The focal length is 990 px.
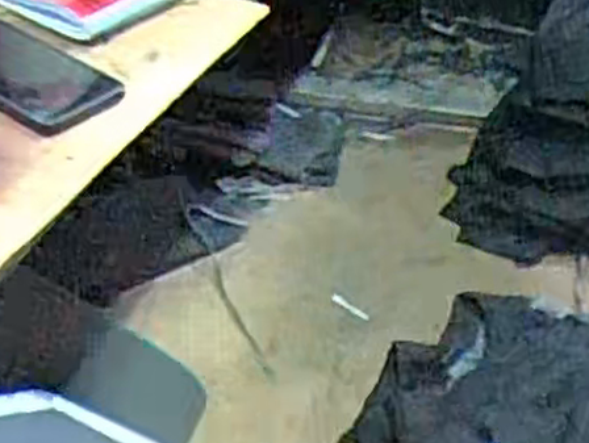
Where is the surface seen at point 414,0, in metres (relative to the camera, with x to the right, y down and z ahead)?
(0.284, -0.521, 2.333)

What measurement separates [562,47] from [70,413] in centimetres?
144.6

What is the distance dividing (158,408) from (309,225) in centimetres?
49.2

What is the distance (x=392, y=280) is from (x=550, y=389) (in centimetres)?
74.7

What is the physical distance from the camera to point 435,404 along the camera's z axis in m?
1.012

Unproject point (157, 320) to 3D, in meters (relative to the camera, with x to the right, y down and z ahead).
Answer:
(-0.217, 0.155, 1.557)

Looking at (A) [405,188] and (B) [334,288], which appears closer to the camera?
(B) [334,288]

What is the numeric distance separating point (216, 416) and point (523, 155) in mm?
707

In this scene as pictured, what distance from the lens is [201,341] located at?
1.557 metres

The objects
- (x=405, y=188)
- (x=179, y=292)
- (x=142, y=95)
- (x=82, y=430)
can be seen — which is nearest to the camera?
(x=82, y=430)

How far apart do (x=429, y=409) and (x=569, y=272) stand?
33.58 inches

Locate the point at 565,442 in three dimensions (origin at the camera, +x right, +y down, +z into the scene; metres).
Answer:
(0.267, 0.217, 0.978)

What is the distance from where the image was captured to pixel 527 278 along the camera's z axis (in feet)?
5.910

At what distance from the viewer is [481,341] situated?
41.23 inches

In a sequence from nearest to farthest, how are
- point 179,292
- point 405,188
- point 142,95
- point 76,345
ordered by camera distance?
point 142,95
point 76,345
point 179,292
point 405,188

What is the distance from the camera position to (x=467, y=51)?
2.267m

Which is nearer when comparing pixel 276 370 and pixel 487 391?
pixel 487 391

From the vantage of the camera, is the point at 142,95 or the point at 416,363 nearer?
the point at 142,95

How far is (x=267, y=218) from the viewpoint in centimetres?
179.9

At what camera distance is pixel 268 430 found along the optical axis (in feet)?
4.937

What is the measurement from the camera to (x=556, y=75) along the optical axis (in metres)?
1.727

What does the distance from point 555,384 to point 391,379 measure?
19.1cm

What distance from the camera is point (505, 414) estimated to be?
99.3cm
